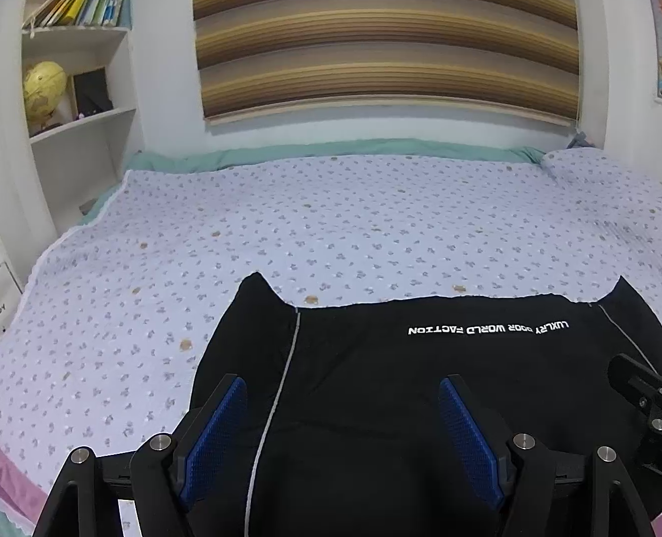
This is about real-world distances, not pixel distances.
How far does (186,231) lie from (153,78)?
844mm

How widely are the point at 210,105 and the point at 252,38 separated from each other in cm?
31.0

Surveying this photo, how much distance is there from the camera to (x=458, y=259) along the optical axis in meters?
0.588

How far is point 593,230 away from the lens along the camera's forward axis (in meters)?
0.593

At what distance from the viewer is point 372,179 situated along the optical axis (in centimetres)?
90.4

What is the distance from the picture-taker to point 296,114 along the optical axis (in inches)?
41.50

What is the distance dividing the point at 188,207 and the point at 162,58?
29.22 inches

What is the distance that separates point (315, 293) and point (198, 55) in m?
1.081

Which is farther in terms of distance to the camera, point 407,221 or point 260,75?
point 260,75

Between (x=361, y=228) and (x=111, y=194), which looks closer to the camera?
(x=361, y=228)

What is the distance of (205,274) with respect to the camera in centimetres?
61.1

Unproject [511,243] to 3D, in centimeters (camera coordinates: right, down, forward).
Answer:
(40.7, -6.5, 62.4)

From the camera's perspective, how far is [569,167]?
2.522 feet

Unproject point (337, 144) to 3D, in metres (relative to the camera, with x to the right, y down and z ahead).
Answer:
(0.021, -0.458, 1.086)

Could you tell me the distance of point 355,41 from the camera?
873 mm

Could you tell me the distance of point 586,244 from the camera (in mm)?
566

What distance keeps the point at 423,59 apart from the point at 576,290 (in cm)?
88.9

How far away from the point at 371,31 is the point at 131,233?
3.332 feet

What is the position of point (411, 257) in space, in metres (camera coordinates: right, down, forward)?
(0.158, -0.022, 0.601)

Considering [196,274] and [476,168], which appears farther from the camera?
[476,168]

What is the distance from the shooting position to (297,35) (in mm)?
874
